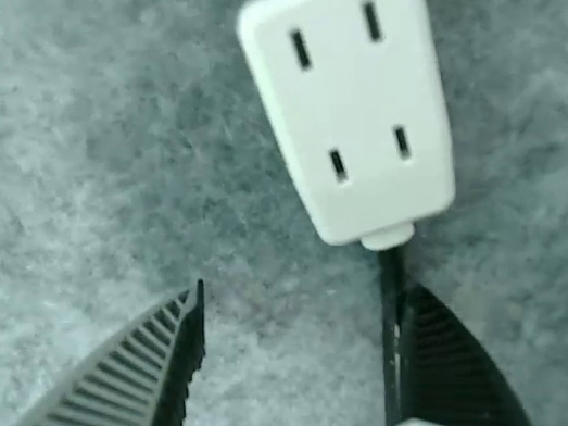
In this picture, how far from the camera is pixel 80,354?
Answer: approx. 12.5 centimeters
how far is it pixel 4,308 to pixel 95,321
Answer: approx. 2.3 centimeters
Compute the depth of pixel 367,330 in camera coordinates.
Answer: approx. 12.5 centimeters
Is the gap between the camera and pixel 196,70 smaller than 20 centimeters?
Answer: yep
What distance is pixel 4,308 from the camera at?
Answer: approx. 12.0 centimeters
